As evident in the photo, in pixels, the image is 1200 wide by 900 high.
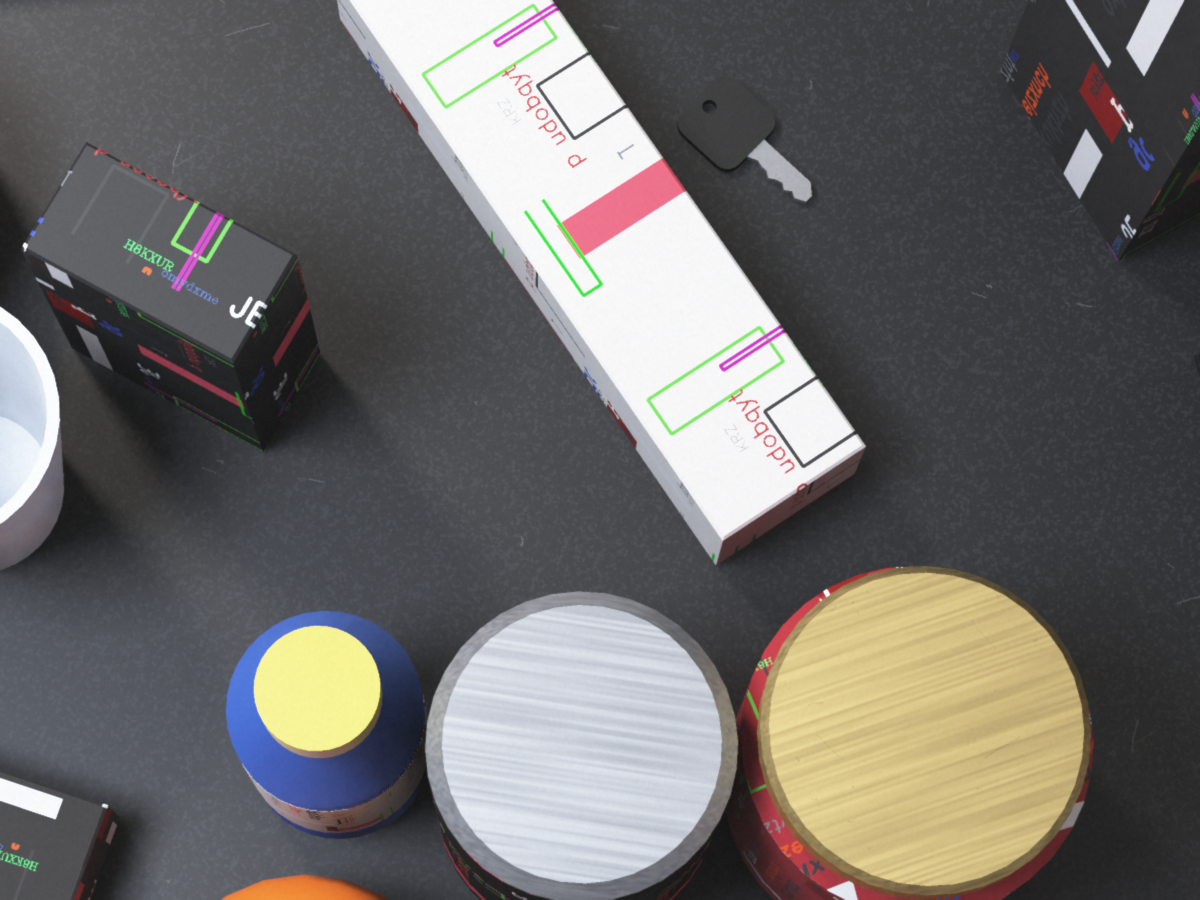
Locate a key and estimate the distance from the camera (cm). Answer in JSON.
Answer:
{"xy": [738, 135], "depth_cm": 96.2}

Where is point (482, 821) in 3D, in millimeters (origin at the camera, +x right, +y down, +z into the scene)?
(-28, 87, 811)

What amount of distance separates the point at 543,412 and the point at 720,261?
6.7cm

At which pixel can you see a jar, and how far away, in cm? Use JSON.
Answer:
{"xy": [909, 743], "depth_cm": 81.9}

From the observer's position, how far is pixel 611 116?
0.928m

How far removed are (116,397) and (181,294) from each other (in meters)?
0.103

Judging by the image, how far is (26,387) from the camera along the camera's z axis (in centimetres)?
89.7

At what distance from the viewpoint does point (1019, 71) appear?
0.953 metres

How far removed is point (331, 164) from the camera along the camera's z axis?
96.1 cm

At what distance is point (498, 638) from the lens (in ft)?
2.693

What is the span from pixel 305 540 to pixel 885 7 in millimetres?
222

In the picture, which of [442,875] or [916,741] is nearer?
[916,741]

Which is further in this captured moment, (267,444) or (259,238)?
(267,444)

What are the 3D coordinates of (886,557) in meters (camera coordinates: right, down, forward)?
(0.078, 0.029, 0.939)

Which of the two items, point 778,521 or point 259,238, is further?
point 778,521

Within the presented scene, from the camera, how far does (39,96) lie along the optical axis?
964 mm

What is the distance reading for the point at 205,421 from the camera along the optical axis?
3.098 ft

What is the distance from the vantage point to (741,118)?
3.159 ft

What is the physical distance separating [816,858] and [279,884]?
0.139m
